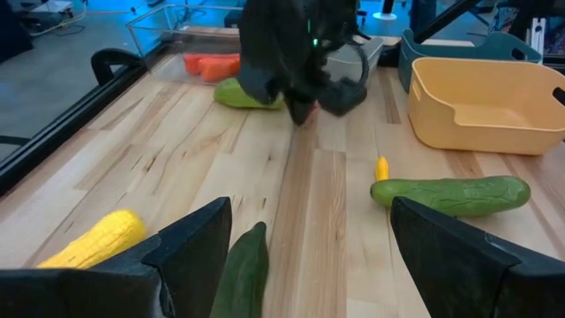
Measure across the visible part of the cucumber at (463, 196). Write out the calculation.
Physical size ≈ 16.0 cm
Edges: (374, 199), (530, 194)
Apparent size = √((530 - 374)² + (199 - 194)²) = 156 px
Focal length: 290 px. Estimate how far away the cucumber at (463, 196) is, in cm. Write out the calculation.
Depth = focal length · physical size / apparent size = 290 · 16.0 / 156 = 29.7 cm
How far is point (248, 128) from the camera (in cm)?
43.8
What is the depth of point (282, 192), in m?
0.342
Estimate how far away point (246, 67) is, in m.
0.295
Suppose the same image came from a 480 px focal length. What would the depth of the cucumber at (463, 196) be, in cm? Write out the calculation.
Depth = focal length · physical size / apparent size = 480 · 16.0 / 156 = 49.2 cm
